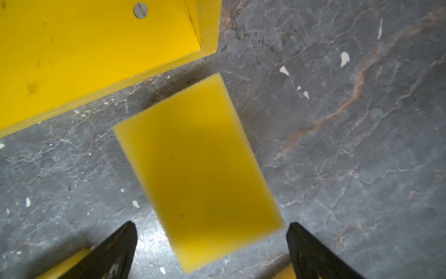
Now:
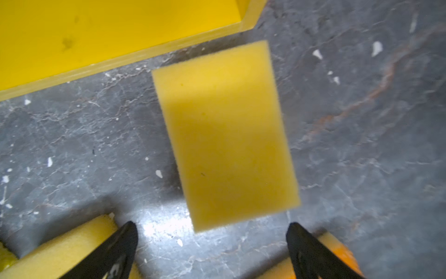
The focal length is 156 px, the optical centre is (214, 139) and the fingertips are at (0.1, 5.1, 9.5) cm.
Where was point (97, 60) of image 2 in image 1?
[62, 101]
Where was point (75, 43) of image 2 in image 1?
[39, 87]
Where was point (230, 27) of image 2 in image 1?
[191, 55]
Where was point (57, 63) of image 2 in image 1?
[24, 108]
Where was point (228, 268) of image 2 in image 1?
out of view
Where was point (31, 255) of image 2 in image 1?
out of view
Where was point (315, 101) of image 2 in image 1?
[286, 117]
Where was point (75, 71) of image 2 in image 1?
[42, 114]
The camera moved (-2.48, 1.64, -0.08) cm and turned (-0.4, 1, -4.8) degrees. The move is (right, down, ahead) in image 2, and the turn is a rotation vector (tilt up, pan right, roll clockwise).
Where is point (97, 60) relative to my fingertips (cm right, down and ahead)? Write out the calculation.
In image 1: (62, 101)
Lens distortion: small
Corrected for the turn = (62, 101) rotated by (0.4, -1, 4.8) degrees = (60, 86)
Parallax in x = 60 - 97 = -37 px
Pixels from centre = 60 - 214 = -154 px
Depth = (focal length * move right - pixels from centre * move ahead) / parallax = (156 * (-2.48) - (-154) * (-0.08)) / (-37) = (-386.88 - 12.32) / (-37) = -399.2 / (-37) = 10.8 cm
Right of the camera ≈ -8.1 cm
Down from the camera ≈ -5.1 cm
From the fingertips = (right, down, depth) - fingertips = (-8.1, -5.1, 10.8) - (0.1, 5.1, 9.5) = (-8.2, -10.2, 1.3) cm
Is that point where the fingertips would close? no
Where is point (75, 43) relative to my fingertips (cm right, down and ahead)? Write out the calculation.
In image 1: (39, 87)
Lens distortion: small
Corrected for the turn = (39, 87) rotated by (0.4, -1, 4.8) degrees = (37, 70)
Parallax in x = 37 - 75 = -38 px
Pixels from centre = 37 - 214 = -177 px
Depth = (focal length * move right - pixels from centre * move ahead) / parallax = (156 * (-2.48) - (-177) * (-0.08)) / (-38) = (-386.88 - 14.16) / (-38) = -401.04 / (-38) = 10.6 cm
Right of the camera ≈ -9.4 cm
Down from the camera ≈ -6.1 cm
From the fingertips = (right, down, depth) - fingertips = (-9.4, -6.1, 10.6) - (0.1, 5.1, 9.5) = (-9.5, -11.2, 1.1) cm
Is that point where the fingertips would close? no
